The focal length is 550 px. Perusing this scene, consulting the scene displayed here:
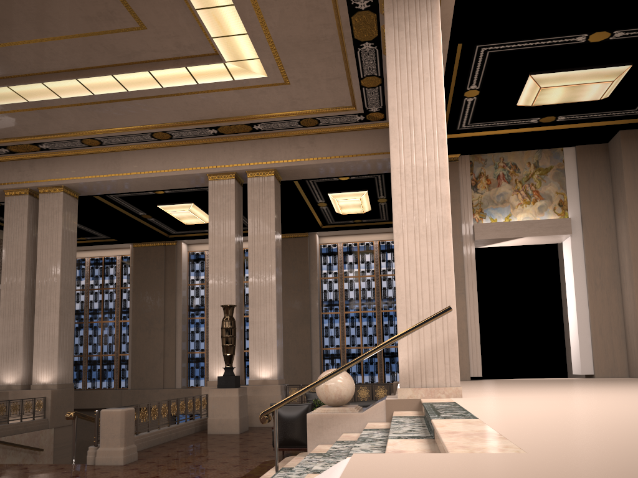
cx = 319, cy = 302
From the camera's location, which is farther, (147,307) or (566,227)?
(147,307)

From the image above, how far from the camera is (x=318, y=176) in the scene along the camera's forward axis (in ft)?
47.4

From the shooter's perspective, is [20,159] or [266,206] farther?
[20,159]

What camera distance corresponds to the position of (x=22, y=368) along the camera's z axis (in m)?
14.3

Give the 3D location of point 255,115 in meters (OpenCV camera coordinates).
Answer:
(-1.49, -4.40, 12.95)

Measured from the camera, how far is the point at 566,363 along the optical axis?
758 inches

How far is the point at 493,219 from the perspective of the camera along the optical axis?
13.0 m

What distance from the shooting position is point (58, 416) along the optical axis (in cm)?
1406

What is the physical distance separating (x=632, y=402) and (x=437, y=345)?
209cm

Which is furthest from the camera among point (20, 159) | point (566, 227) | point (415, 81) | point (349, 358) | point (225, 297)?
point (349, 358)

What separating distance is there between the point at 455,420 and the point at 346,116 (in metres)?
10.5

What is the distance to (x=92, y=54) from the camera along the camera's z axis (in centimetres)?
1054

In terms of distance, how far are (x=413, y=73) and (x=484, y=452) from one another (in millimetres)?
5705

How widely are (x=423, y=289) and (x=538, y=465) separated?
179 inches

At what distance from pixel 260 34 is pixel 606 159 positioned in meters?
8.33

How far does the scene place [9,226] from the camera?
48.6 feet

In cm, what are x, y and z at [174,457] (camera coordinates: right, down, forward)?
(-227, 246, 865)

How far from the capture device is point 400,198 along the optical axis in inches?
265

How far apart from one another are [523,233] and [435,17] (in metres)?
6.89

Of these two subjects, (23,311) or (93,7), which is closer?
(93,7)

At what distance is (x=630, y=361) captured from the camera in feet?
39.3

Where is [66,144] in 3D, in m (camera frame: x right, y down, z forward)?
(-6.50, -4.07, 14.13)

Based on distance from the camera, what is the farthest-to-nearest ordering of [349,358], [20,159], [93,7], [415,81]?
[349,358]
[20,159]
[93,7]
[415,81]
